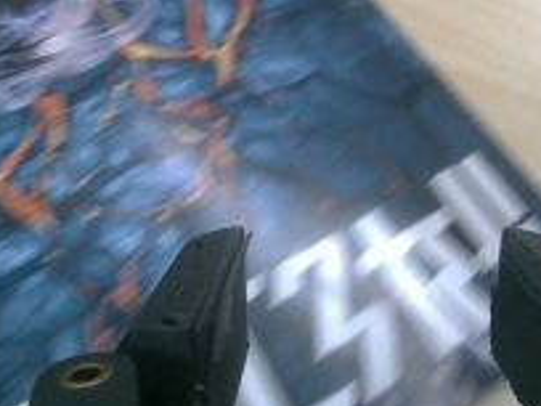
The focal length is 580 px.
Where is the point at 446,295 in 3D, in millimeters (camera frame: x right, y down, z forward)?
(45, 24, 144)

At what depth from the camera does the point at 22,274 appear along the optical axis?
6.28 inches

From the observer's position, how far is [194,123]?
175 millimetres

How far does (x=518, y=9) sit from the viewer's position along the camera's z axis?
18.6 centimetres

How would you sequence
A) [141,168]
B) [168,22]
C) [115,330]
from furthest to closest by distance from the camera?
[168,22], [141,168], [115,330]

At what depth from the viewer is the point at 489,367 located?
0.134 metres

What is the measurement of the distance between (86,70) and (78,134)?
0.97 inches

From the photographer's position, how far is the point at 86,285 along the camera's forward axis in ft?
0.508

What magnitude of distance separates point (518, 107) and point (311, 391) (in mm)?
103

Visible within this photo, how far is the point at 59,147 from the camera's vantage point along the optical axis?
178 mm

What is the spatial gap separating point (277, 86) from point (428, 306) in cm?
8.0

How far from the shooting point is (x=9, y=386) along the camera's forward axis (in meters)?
0.145

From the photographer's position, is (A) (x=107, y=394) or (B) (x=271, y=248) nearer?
(A) (x=107, y=394)

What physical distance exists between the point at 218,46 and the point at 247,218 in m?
0.063

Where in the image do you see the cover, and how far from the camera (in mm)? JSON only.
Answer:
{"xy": [88, 179], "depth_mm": 171}

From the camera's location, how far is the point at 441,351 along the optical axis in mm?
138

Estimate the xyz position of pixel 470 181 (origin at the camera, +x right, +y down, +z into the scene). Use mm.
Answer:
(56, -6, 157)

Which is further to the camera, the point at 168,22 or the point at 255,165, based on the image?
the point at 168,22
